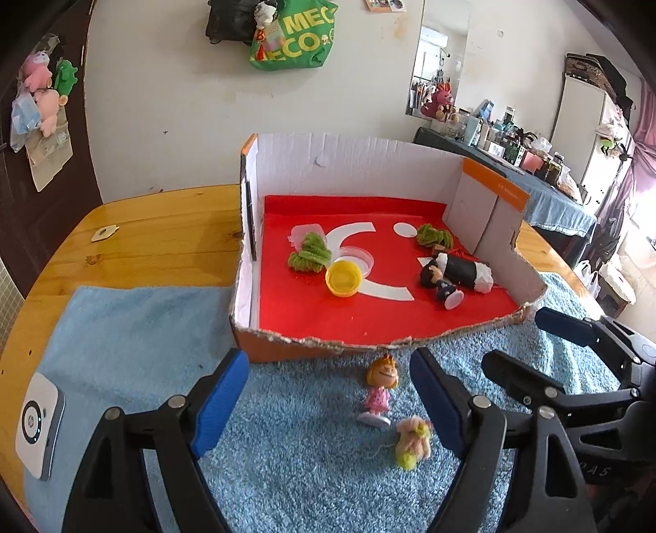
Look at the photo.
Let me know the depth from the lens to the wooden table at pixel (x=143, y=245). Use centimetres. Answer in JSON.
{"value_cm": 25.8}
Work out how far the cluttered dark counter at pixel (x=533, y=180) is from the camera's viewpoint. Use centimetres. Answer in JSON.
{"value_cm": 79.3}
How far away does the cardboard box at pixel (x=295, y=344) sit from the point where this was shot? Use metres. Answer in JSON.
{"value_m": 0.133}
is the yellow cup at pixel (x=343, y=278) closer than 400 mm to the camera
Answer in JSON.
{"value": true}
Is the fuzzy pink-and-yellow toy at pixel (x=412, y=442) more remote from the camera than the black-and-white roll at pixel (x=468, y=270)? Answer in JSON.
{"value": false}
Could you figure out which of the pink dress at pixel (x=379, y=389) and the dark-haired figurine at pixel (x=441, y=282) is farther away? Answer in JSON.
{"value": "dark-haired figurine"}
